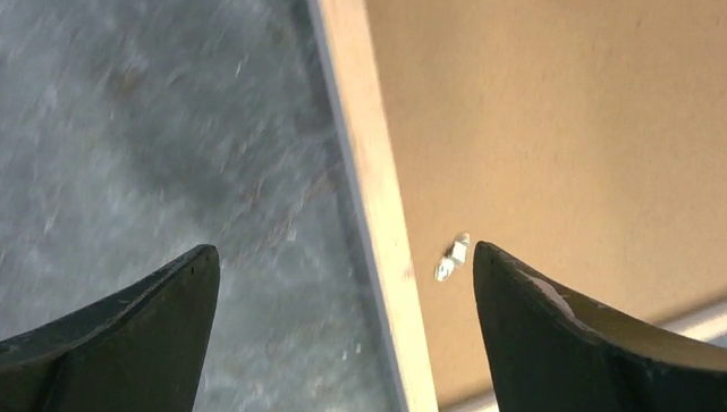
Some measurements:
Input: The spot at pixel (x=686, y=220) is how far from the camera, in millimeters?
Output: About 261 millimeters from the camera.
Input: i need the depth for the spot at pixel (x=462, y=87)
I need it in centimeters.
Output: Looks like 19.7 centimeters.
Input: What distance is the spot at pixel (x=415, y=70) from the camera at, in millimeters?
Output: Its depth is about 189 millimeters.
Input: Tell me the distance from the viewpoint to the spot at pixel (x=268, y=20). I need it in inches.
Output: Looks like 6.9 inches.
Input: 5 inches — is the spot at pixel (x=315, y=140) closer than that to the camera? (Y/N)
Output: N
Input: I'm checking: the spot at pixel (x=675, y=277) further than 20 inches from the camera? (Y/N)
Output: N
